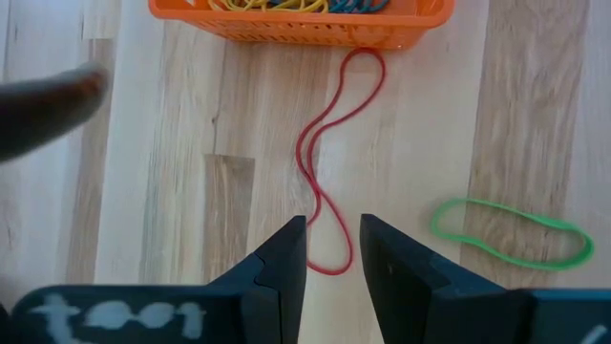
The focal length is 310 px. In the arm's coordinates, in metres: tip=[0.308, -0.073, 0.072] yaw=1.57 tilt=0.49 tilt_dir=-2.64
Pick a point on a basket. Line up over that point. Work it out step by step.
Basket: pixel (391, 29)
Going straight down, the gripper lands at: (358, 216)
Error right in the picture ≈ 0.021 m
Error up in the picture ≈ 0.088 m
Picture right, in the arm's axes = (cos(yaw), sin(yaw)) = (cos(1.57), sin(1.57)) = (0.001, 1.000)
Picture up, in the arm's axes = (-sin(yaw), cos(yaw)) = (-1.000, 0.001)
Move = error right × picture right + error up × picture up = 0.021 × (0.001, 1.000) + 0.088 × (-1.000, 0.001) = (-0.088, 0.021) m
Target = tip + move = (0.308, -0.073) + (-0.088, 0.021) = (0.220, -0.052) m
Length of the move = √((-0.088)² + 0.021²) = 0.090 m
Lined up to begin with (within 0.02 m)? 0.090 ≥ 0.02, so no
